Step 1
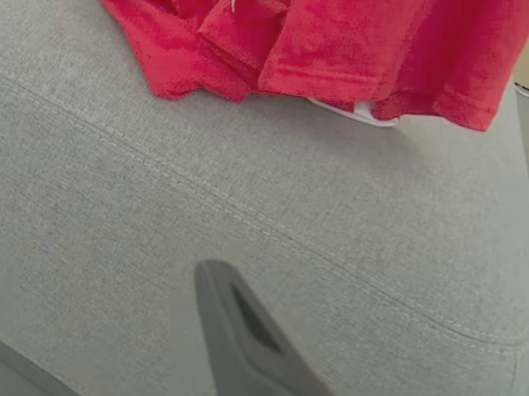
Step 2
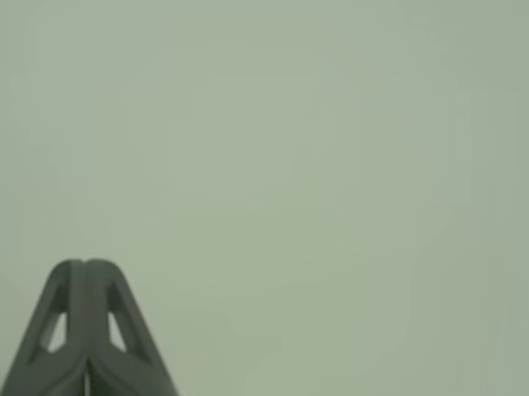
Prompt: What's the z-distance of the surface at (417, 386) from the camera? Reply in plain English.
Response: I'd say 761mm.

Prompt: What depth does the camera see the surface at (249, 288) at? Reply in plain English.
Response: 670mm.

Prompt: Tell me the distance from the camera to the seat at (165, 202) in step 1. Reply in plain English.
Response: Roughly 348mm from the viewpoint.

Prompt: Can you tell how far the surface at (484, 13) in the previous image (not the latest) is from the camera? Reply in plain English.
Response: 353mm or so.

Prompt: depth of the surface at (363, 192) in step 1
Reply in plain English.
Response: Its depth is about 379mm.

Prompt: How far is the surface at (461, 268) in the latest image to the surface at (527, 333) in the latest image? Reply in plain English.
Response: About 121mm, straight-line.

